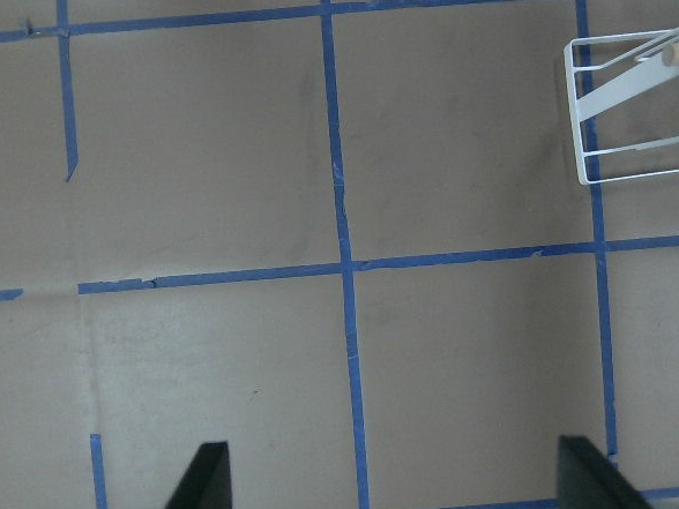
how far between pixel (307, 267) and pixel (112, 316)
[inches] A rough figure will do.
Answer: Straight line: 7 inches.
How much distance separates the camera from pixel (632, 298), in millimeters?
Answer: Close to 494 millimeters.
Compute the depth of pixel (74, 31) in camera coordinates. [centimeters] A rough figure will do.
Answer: It's about 49 centimeters away.
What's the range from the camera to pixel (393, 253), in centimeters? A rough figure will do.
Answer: About 49 centimeters from the camera.
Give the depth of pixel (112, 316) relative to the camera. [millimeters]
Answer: 499 millimeters or so.
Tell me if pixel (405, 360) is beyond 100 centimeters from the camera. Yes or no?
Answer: No
